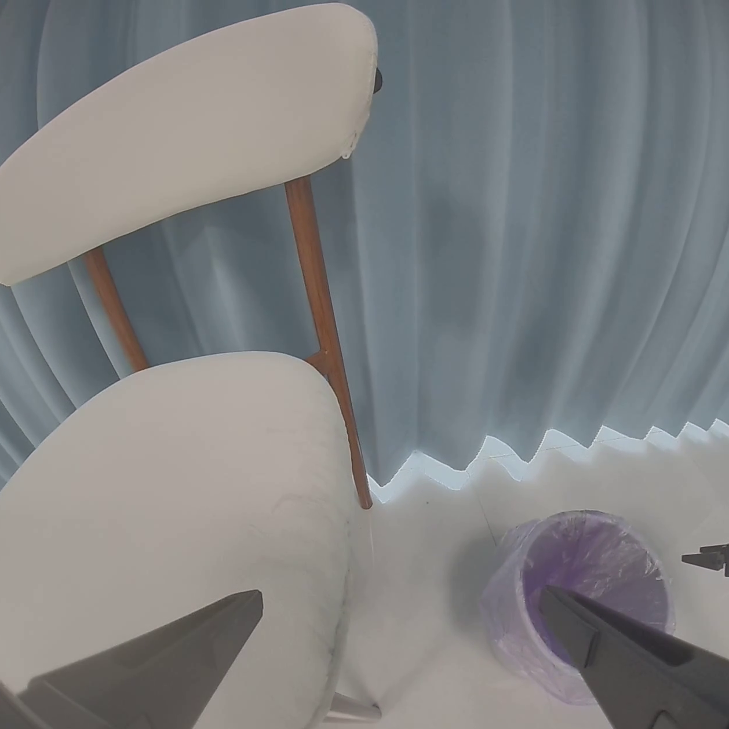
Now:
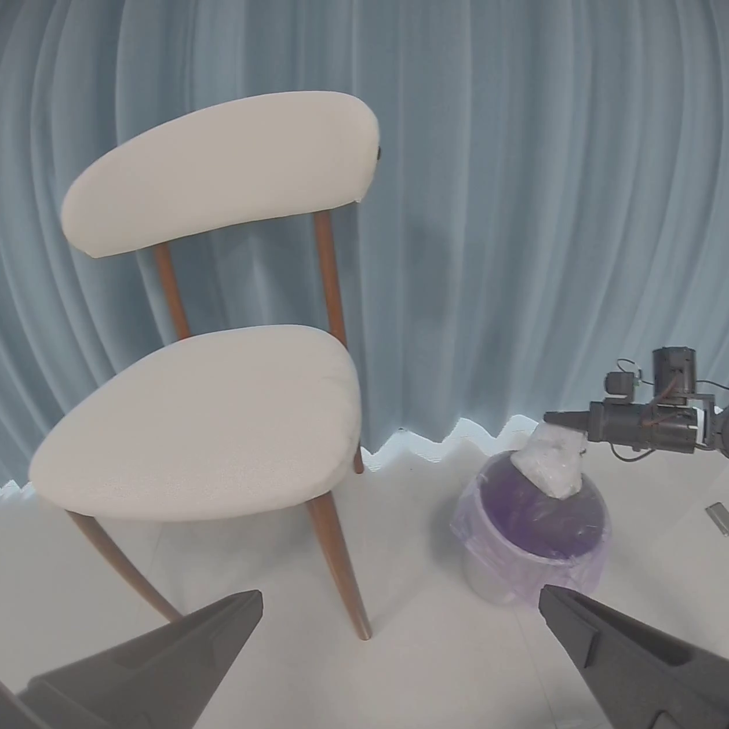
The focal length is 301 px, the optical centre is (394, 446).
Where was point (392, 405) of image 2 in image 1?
[405, 427]
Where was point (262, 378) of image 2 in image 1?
[193, 484]
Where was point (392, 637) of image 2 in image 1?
[405, 715]
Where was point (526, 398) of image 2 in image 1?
[564, 412]
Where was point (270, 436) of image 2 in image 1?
hidden
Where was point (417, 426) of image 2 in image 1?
[435, 450]
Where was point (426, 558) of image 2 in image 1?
[445, 621]
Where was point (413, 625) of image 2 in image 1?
[429, 702]
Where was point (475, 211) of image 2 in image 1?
[516, 181]
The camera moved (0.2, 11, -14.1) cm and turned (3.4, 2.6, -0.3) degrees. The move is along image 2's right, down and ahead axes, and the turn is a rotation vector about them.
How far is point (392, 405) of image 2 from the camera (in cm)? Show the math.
In image 1: (405, 427)
Lens distortion: small
Corrected for the turn = (405, 427) rotated by (-3.4, -2.6, 0.3) degrees = (391, 445)
Disparity in y = 445 - 405 = 40 px
Pixels from centre = 445 - 446 = -1 px
Depth = (focal length * move down - pixels from centre * move ahead) / disparity = (301 * 11 - (-1) * (-14.1)) / 40 = (3311 - 14.1) / 40 = 3296.9 / 40 = 82.4 cm
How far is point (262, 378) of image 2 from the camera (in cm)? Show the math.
In image 1: (193, 484)
Lens distortion: too large to triangulate
Estimated depth ≈ 31.1 cm
